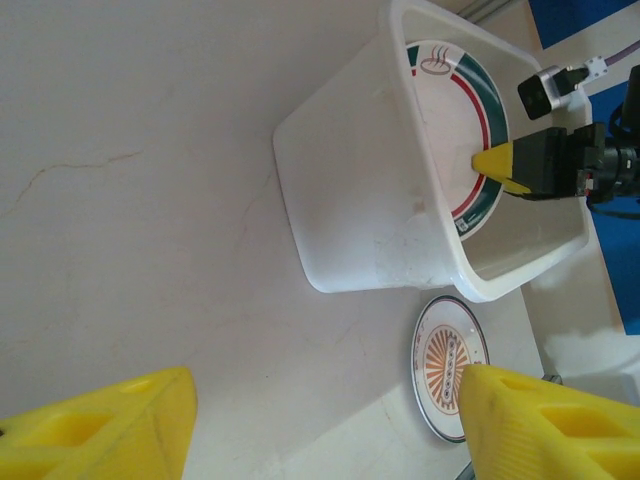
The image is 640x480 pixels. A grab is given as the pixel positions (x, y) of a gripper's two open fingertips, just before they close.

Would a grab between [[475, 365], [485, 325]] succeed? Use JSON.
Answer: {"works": false, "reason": "slips"}

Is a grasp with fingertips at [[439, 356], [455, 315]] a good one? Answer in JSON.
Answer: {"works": false, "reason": "too_narrow"}

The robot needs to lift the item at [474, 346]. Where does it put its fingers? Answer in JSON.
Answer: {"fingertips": [[448, 333], [464, 299]]}

